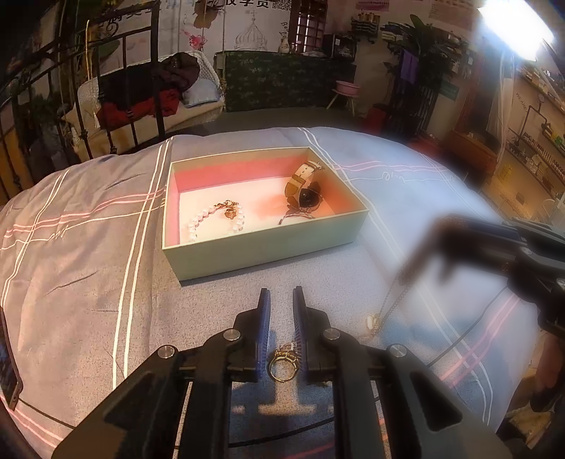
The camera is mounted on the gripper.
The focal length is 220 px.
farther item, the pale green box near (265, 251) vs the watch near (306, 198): The watch
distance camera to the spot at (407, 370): 55 millimetres
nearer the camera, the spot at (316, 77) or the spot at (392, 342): The spot at (392, 342)
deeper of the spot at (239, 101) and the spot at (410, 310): The spot at (239, 101)
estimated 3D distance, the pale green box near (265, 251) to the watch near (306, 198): 112 millimetres
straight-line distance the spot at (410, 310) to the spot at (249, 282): 164 millimetres
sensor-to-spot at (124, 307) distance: 168 millimetres
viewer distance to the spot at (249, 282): 197 millimetres
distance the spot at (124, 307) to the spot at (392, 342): 261 millimetres
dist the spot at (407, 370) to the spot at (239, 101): 2579 millimetres
